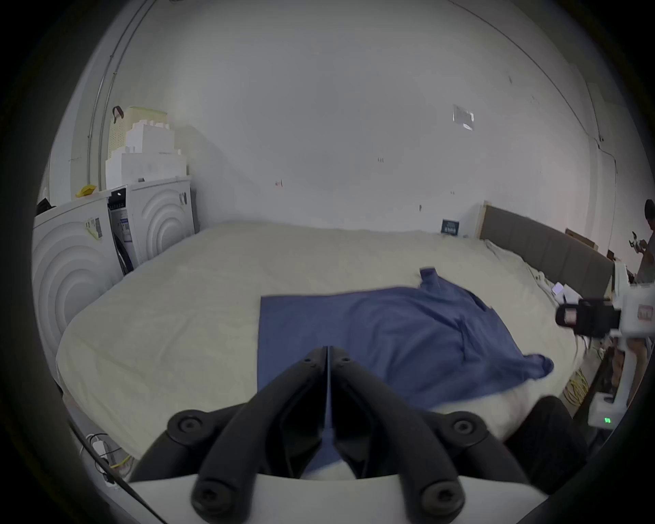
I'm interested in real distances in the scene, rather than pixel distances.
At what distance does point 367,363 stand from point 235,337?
261mm

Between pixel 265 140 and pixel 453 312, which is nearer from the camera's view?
pixel 453 312

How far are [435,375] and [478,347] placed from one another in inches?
6.02

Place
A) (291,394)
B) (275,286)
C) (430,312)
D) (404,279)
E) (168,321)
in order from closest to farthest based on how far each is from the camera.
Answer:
1. (291,394)
2. (168,321)
3. (430,312)
4. (275,286)
5. (404,279)

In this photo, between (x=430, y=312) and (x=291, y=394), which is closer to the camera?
(x=291, y=394)

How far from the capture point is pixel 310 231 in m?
1.058

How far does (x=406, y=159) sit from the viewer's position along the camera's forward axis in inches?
44.24

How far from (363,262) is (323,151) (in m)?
0.805

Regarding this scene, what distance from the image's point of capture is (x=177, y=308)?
0.382m

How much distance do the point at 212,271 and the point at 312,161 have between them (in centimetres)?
90.7

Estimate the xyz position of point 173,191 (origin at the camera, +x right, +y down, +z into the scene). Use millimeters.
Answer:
(-882, -407, 828)

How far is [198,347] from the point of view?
0.302 meters

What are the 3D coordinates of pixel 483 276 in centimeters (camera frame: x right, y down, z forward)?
(67.4, 6.0, 66.4)

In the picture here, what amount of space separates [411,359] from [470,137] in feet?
5.486

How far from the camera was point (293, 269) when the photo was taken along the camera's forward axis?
62.1 centimetres

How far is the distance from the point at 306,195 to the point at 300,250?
57.1 cm

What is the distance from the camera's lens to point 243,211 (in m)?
1.210

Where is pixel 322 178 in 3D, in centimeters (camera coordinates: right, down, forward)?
(-3.8, -53.7, 115.7)

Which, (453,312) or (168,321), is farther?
(453,312)

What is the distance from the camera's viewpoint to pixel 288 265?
2.114ft

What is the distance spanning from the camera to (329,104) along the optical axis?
95.3 centimetres

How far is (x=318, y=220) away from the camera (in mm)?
1265

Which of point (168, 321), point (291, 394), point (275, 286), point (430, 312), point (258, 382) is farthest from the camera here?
point (275, 286)
